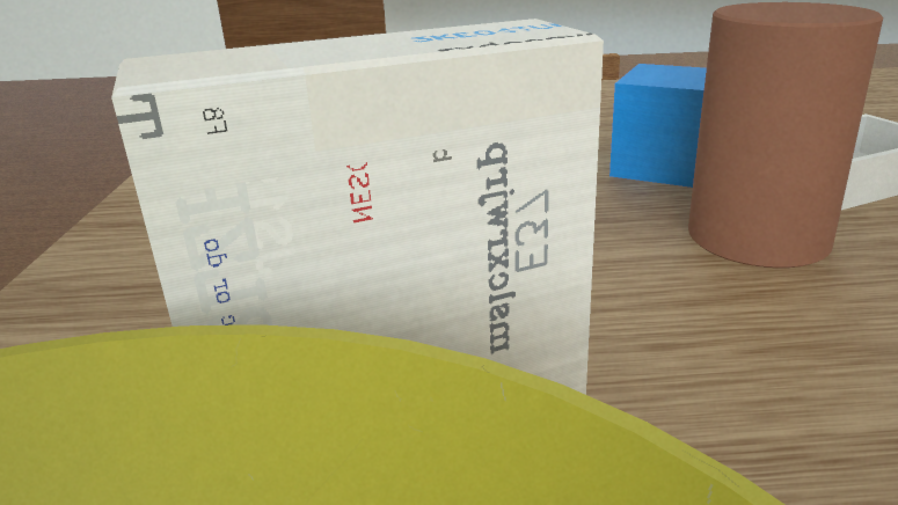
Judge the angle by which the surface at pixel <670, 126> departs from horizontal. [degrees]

90

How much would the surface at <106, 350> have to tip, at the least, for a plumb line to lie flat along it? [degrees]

12

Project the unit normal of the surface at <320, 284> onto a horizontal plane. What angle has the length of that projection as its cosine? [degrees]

0

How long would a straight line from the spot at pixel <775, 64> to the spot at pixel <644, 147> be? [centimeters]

9.3

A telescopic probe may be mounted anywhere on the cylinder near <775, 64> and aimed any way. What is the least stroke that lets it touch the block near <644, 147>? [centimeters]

2.1

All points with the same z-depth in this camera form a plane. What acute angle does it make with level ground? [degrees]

63

